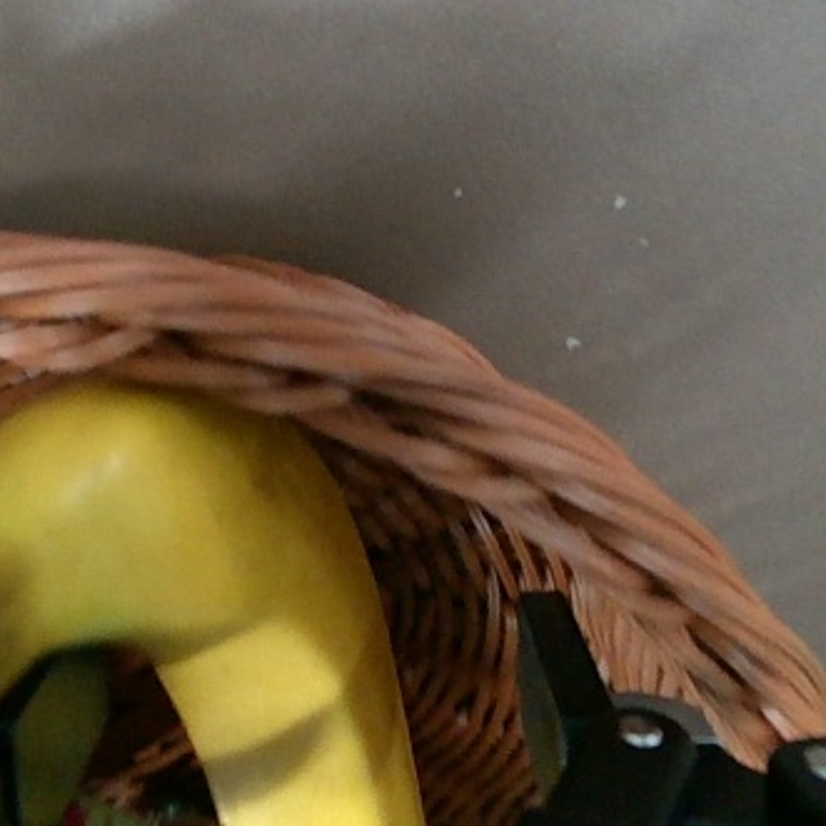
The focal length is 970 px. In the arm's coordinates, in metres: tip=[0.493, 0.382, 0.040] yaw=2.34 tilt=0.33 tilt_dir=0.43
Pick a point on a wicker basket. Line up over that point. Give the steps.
Wicker basket: pixel (323, 340)
Where the gripper would land: (311, 635)
Offset right in the picture ≈ 0.007 m
Offset up in the picture ≈ 0.068 m
Picture right, in the arm's axes = (cos(yaw), sin(yaw)) = (cos(2.34), sin(2.34)) = (-0.696, 0.718)
Picture up, in the arm's axes = (-sin(yaw), cos(yaw)) = (-0.718, -0.696)
Move = offset right · picture right + offset up · picture up = 0.007 · (-0.696, 0.718) + 0.068 · (-0.718, -0.696) = (-0.054, -0.042) m
Target = tip + move = (0.493, 0.382) + (-0.054, -0.042) = (0.439, 0.340) m
Length of the move = √((-0.054)² + (-0.042)²) = 0.068 m
Lined up before the move (within 0.02 m)? 0.068 ≥ 0.02, so no
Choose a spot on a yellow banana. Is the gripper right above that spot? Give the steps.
Yellow banana: pixel (248, 607)
Where the gripper would land: (311, 635)
Offset right in the picture ≈ -0.005 m
Offset up in the picture ≈ 0.023 m
Picture right, in the arm's axes = (cos(yaw), sin(yaw)) = (cos(2.34), sin(2.34)) = (-0.696, 0.718)
Picture up, in the arm's axes = (-sin(yaw), cos(yaw)) = (-0.718, -0.696)
Move = offset right · picture right + offset up · picture up = -0.005 · (-0.696, 0.718) + 0.023 · (-0.718, -0.696) = (-0.013, -0.020) m
Target = tip + move = (0.493, 0.382) + (-0.013, -0.020) = (0.480, 0.362) m
Length of the move = √((-0.013)² + (-0.020)²) = 0.024 m
Lined up (within 0.02 m)? 0.024 ≥ 0.02, so no
